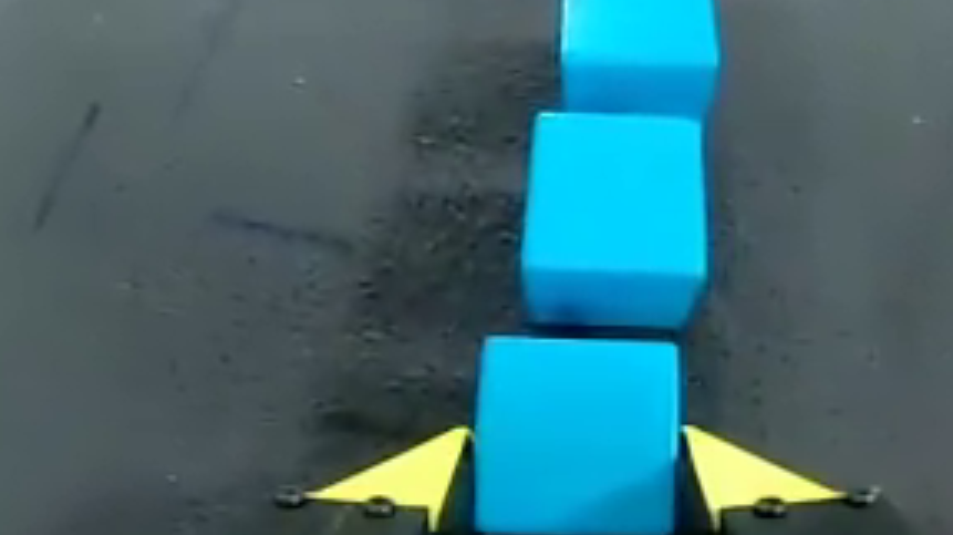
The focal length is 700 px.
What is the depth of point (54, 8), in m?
0.188
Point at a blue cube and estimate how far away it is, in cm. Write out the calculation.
Position in the image: (576, 410)
Edges: (476, 436), (679, 436)
Apparent size = 679 - 476 = 203 px
Actual size ≈ 2.9 cm
Depth = focal length * actual size / apparent size = 700 * 2.9 / 203 = 10.0 cm
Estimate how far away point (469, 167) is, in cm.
15.4
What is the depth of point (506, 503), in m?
0.091
